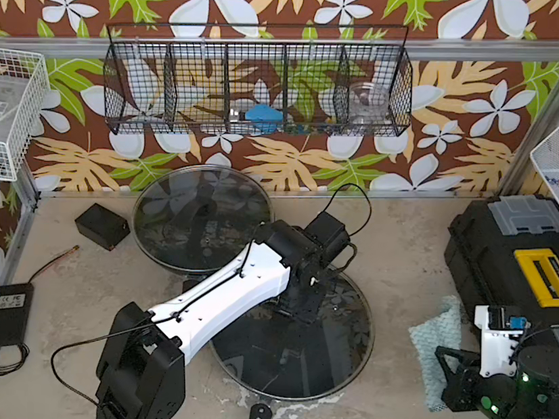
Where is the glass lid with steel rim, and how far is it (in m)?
(283, 355), 0.942 m
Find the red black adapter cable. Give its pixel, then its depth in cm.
(26, 359), 95.5 cm
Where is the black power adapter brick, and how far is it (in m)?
(9, 320), 0.989 m
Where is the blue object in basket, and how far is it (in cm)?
(266, 118), 95.9 cm
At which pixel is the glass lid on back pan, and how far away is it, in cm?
(189, 218), 95.4 cm
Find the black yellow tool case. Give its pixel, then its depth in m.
(522, 252), 0.897 m
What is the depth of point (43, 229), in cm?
116.6
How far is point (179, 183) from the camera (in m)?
1.192
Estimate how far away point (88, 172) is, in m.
1.223
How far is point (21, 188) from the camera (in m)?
1.222
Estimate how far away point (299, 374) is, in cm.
111.2
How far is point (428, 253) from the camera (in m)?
1.125
